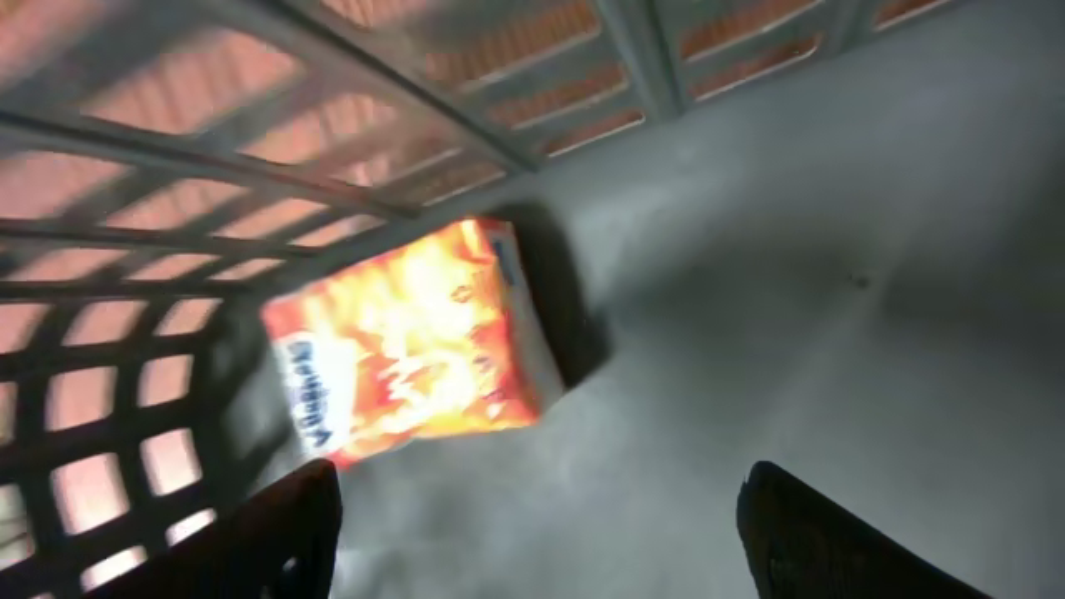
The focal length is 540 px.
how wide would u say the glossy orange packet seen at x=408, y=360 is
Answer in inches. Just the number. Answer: 1.9
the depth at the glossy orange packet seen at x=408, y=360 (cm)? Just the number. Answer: 14.0
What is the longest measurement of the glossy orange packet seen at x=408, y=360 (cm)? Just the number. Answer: 7.5
